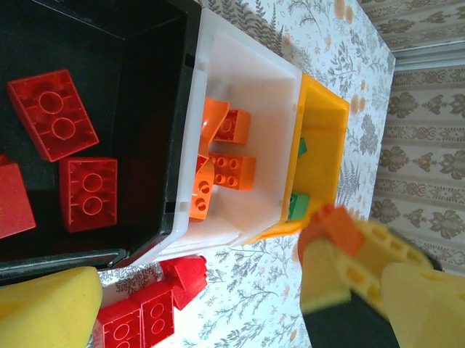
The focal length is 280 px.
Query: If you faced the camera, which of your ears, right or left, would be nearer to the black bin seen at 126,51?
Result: Right
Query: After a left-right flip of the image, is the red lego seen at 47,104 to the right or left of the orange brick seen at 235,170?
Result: Right
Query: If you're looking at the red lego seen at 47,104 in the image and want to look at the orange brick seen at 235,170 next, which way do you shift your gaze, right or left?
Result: Right
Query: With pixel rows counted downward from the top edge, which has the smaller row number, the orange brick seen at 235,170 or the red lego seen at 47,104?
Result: The red lego
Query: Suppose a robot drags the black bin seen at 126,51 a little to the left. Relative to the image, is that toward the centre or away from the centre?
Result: Away from the centre
